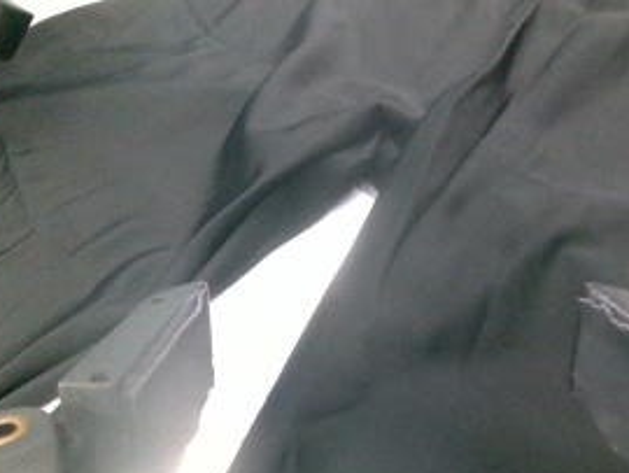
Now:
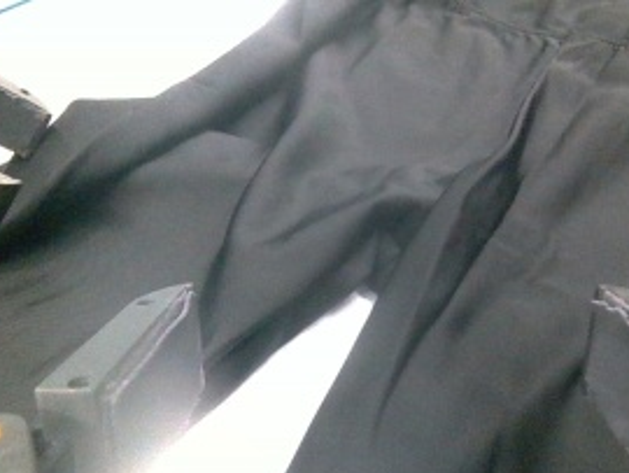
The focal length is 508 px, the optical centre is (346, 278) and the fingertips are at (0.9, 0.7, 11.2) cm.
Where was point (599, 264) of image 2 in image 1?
[582, 162]
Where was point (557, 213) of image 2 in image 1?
[547, 121]
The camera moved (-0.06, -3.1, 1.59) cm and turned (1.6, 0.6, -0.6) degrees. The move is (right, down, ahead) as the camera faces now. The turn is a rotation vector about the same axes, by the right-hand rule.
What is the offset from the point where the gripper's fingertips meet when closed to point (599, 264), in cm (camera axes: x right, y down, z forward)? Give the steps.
Match in image 1: (582, 162)
Lens distortion: small
With the camera's turn undone = (582, 162) rotated by (-1.6, -0.6, 0.6) degrees = (575, 180)
Disparity in y = 180 - 264 = -84 px
Pixels from centre = 180 - 278 = -98 px
Depth = (focal length * move down - pixels from centre * move ahead) / disparity = (508 * (-3.1) - (-98) * 1.59) / (-84) = (-1574.8 - (-155.82)) / (-84) = -1418.98 / (-84) = 16.9 cm
Right of the camera = (x - centre x) * depth / focal length = (599 - 346) * 16.9 / 508 = 8.4 cm
Down from the camera = (y - centre y) * depth / focal length = (264 - 278) * 16.9 / 508 = -0.5 cm
From the fingertips = (right, down, depth) - fingertips = (8.4, -0.5, 16.9) - (0.9, 0.7, 11.2) = (7.5, -1.2, 5.7) cm
Would the fingertips close on that exact spot? no
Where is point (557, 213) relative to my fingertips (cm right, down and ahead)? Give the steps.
Match in image 1: (547, 121)
Lens distortion: small
With the camera's turn undone = (547, 121) rotated by (-1.6, -0.6, 0.6) degrees = (541, 139)
Disparity in y = 139 - 213 = -74 px
Pixels from centre = 139 - 278 = -139 px
Depth = (focal length * move down - pixels from centre * move ahead) / disparity = (508 * (-3.1) - (-139) * 1.59) / (-74) = (-1574.8 - (-221.01)) / (-74) = -1353.79 / (-74) = 18.3 cm
Right of the camera = (x - centre x) * depth / focal length = (557 - 346) * 18.3 / 508 = 7.6 cm
Down from the camera = (y - centre y) * depth / focal length = (213 - 278) * 18.3 / 508 = -2.3 cm
From the fingertips = (right, down, depth) - fingertips = (7.6, -2.3, 18.3) - (0.9, 0.7, 11.2) = (6.7, -3.0, 7.1) cm
Would the fingertips close on that exact spot? no
